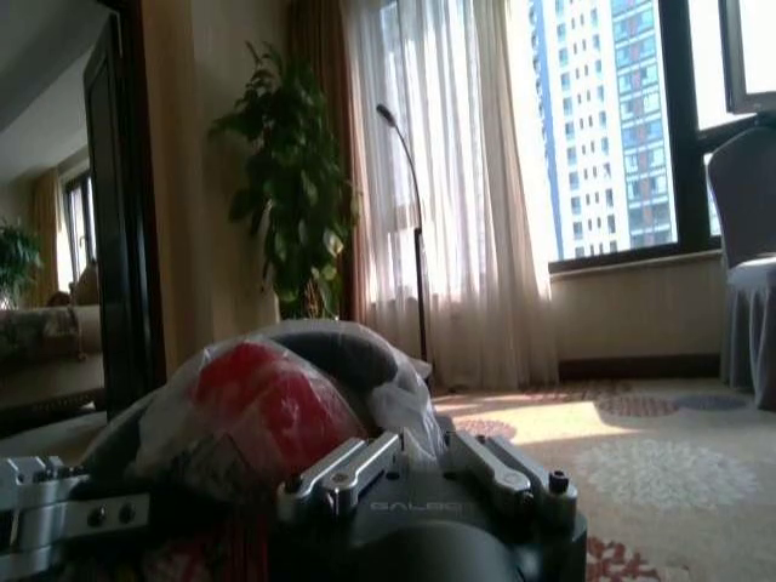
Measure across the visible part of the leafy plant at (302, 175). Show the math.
True size ≈ 59.2 cm
Opposite edges: (234, 194), (340, 166)
Size in pixels = √((340 - 234)² + (194 - 166)²) = 110 px
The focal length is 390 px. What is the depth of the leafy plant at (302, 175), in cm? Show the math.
Distance = focal length · true size / size in pixels = 390 · 59.2 / 110 = 209.9 cm
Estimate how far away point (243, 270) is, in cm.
241.6
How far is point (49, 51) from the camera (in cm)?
276.3
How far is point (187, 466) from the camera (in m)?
0.189
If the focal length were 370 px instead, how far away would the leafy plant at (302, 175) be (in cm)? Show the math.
Distance = focal length · true size / size in pixels = 370 · 59.2 / 110 = 199.1 cm
